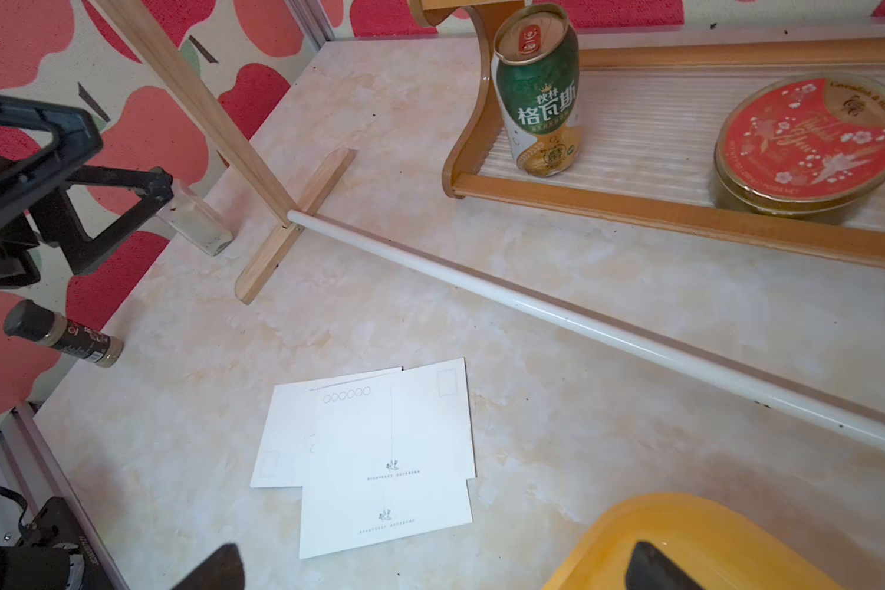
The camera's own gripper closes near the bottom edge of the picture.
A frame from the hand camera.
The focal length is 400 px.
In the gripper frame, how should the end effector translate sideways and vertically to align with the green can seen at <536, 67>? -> right 2.9 inches; up 4.9 inches
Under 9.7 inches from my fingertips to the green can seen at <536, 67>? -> no
